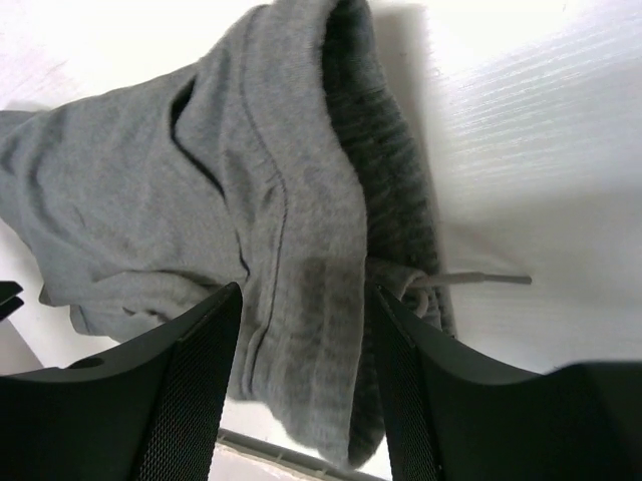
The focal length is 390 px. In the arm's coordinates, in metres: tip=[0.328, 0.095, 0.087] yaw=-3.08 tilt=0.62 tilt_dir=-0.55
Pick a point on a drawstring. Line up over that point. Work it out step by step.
Drawstring: pixel (482, 278)
Where the gripper would land: (327, 267)
Offset right in the image ≈ 0.054 m
Offset up in the image ≈ -0.020 m
Image right, in the arm's axes = (cos(yaw), sin(yaw)) = (cos(-3.08), sin(-3.08)) = (-0.998, -0.062)
Image up, in the arm's axes = (-sin(yaw), cos(yaw)) = (0.062, -0.998)
Move = offset right · image right + offset up · image up = 0.054 · (-0.998, -0.062) + (-0.020) · (0.062, -0.998) = (-0.055, 0.017) m
Goal = tip + move = (0.328, 0.095) + (-0.055, 0.017) = (0.273, 0.112) m
Distance to move = √((-0.055)² + 0.017²) = 0.058 m
Lined up already (within 0.02 m)? 0.058 ≥ 0.02, so no
